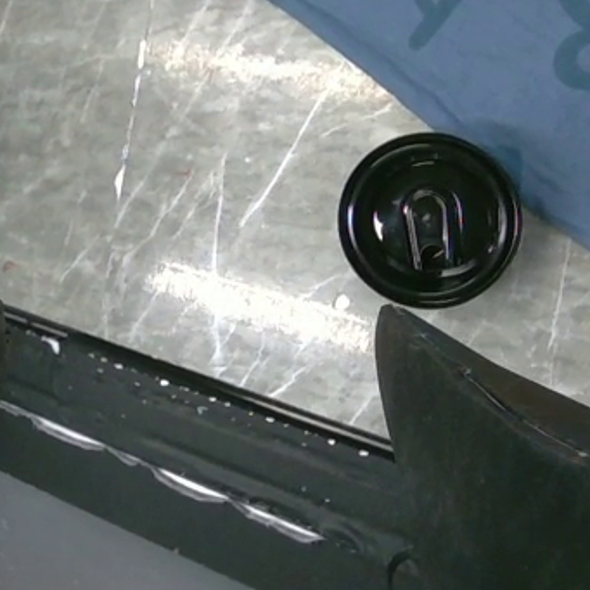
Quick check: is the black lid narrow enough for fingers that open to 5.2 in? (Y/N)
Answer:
Y.
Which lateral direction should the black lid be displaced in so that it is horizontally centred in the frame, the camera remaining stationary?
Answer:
Left.
